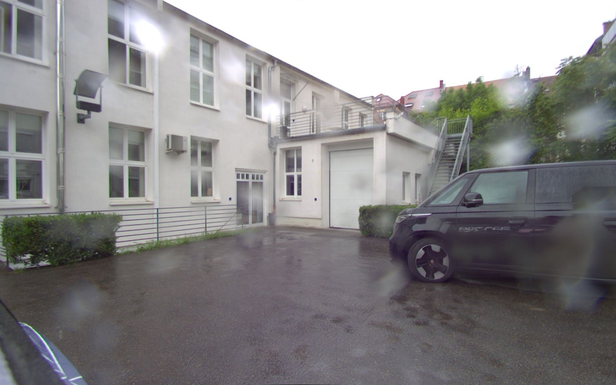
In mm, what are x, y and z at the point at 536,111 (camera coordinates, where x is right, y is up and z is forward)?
(10759, 3582, 14729)

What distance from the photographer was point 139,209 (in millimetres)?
10306

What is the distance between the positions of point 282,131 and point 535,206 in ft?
39.8

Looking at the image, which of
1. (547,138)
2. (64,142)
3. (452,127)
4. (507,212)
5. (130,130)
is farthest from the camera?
(452,127)

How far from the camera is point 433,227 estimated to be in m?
5.20

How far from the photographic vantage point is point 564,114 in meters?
15.4

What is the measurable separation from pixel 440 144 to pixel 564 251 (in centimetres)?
1429

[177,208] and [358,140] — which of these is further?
[358,140]

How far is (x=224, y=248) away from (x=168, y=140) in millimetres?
4812

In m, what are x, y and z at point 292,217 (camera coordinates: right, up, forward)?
(-0.51, -1.16, 14.78)

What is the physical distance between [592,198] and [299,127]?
458 inches

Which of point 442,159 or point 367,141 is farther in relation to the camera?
point 442,159

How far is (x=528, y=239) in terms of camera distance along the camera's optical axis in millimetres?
4640

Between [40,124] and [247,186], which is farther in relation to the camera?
[247,186]

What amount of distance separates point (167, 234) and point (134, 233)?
45.2 inches

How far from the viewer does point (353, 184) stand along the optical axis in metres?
13.7

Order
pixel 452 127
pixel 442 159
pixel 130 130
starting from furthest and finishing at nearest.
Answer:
pixel 452 127 → pixel 442 159 → pixel 130 130

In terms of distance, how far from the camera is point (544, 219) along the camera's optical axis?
14.9 feet

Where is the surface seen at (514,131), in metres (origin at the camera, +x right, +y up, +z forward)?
(9.99, 2.78, 15.17)

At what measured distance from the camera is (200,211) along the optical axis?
39.9ft

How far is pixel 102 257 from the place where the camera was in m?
6.80

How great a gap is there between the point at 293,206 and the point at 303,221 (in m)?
0.85

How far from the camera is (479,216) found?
491 cm
